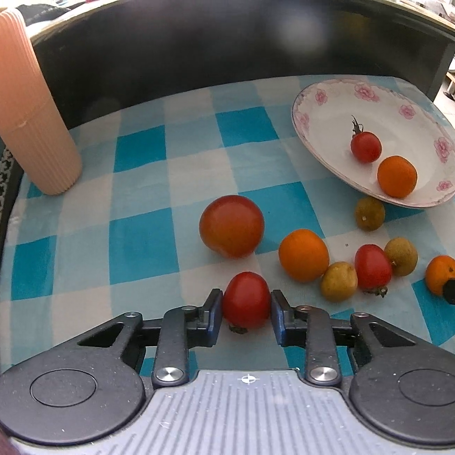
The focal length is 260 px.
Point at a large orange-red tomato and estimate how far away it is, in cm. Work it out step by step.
Position in the image: (231, 225)
Edge pixels: (203, 211), (261, 239)
Span in pixels = √((261 - 203)² + (239 - 211)²) = 64 px
Actual span ≈ 4.2 cm
Distance from the camera = focal length · actual span / span in pixels = 260 · 4.2 / 64 = 17.1 cm
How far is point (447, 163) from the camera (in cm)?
20.7
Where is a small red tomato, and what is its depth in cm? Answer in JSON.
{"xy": [366, 146], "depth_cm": 20.9}
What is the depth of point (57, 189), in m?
0.206
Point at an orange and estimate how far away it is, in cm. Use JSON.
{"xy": [396, 176], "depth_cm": 18.8}
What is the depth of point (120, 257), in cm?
18.7
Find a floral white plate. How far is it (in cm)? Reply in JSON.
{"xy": [322, 140], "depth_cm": 23.3}
